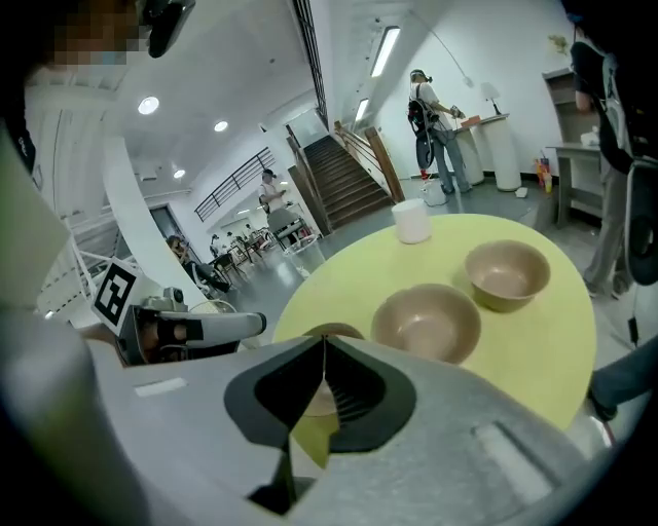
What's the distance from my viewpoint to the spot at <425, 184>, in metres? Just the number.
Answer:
2.467
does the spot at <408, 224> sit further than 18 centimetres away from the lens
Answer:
yes
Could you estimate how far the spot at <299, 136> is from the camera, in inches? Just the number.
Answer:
200.6
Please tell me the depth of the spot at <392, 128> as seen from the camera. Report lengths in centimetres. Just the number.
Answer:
303.7
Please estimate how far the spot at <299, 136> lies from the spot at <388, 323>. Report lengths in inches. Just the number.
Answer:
276.4
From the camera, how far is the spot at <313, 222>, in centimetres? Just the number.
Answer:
248.6
